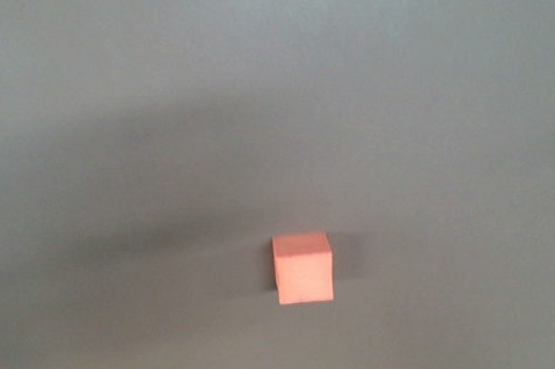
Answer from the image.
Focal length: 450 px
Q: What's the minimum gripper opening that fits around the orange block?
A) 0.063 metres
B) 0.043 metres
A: A)
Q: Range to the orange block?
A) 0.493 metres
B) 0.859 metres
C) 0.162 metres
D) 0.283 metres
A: A)
